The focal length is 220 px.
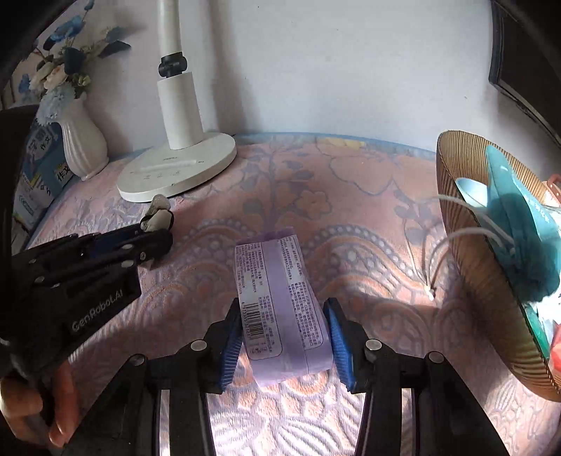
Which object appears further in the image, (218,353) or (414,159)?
(414,159)

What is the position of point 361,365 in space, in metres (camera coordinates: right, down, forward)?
(0.028, 0.041, 0.065)

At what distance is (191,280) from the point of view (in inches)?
5.50

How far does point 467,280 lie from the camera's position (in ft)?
0.285

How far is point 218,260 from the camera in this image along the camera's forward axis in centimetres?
14.9

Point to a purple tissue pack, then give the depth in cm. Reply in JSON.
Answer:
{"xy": [281, 302], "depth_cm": 10.2}

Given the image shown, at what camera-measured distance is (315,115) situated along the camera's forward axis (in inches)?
10.52

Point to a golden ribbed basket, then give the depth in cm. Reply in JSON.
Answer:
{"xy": [466, 246], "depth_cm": 8.0}

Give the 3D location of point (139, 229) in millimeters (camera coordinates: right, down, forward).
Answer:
(-119, -15, 151)

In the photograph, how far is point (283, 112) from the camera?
0.269 metres

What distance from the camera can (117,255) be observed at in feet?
0.312

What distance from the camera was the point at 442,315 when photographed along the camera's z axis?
0.370ft

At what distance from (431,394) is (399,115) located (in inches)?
13.14

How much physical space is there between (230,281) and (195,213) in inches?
3.06

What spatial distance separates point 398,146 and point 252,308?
11.91 inches

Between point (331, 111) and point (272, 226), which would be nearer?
point (272, 226)

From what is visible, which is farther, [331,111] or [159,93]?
[331,111]

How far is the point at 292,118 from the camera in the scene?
0.275m

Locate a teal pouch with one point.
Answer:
(515,218)

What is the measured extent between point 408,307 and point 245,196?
0.512ft
